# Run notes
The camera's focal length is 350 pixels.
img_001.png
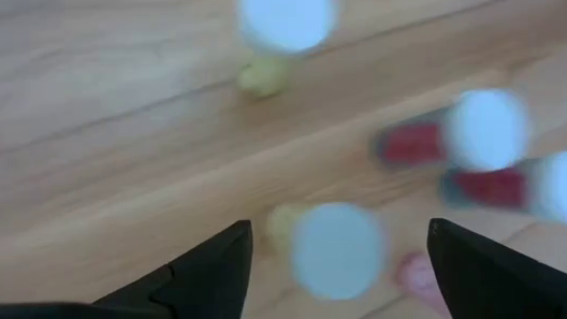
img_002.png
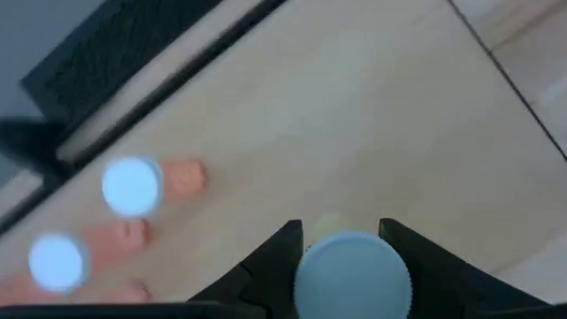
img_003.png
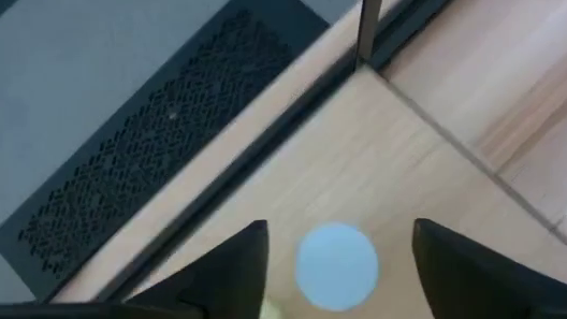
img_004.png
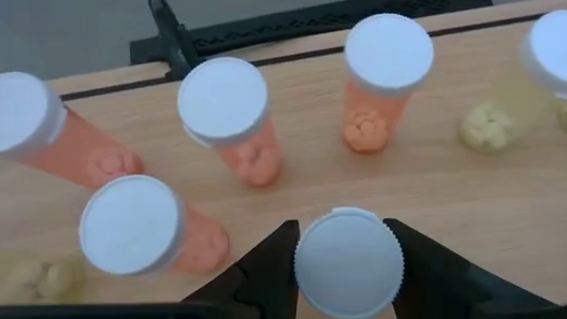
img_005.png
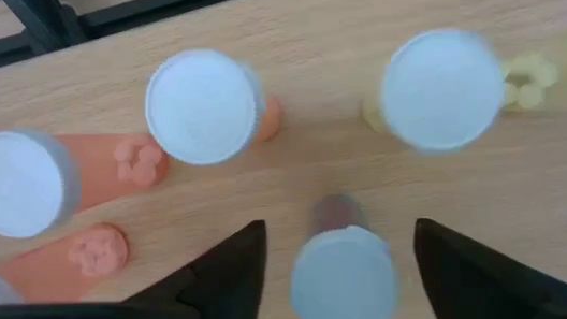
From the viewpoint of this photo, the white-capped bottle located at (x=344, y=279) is 8.1 cm away.
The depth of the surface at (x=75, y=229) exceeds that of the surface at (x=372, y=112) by 2.5 cm.
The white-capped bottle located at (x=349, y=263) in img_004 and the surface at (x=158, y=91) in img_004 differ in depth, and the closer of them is the white-capped bottle located at (x=349, y=263) in img_004.
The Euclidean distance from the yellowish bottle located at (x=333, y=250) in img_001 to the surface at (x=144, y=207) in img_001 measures 8.6 cm.
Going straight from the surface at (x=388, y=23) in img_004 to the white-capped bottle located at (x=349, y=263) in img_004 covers 7.3 cm.
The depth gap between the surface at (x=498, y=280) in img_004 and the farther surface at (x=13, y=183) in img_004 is 10.6 cm.
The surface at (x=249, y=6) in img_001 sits 9.3 cm from the camera.
